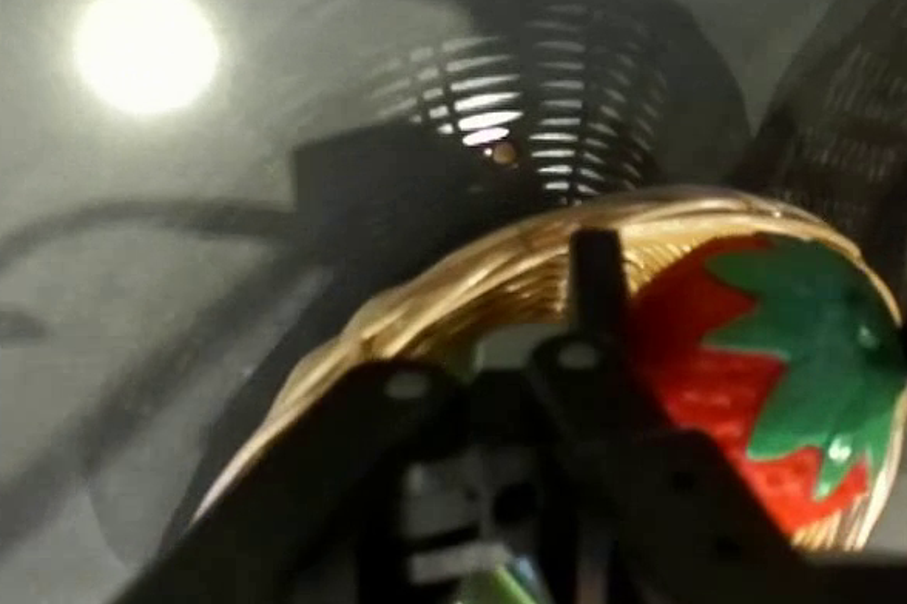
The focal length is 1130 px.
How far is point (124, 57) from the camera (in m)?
0.22
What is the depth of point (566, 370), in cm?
12.2
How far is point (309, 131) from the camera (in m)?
0.24
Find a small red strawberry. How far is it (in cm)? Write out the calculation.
Pixel: (764, 336)
Opposite edges: (680, 260), (881, 461)
Apparent size = √((881 - 680)² + (461 - 260)²) = 284 px
Physical size ≈ 4.0 cm
Depth = focal length × physical size / apparent size = 1130 × 4.0 / 284 = 15.9 cm
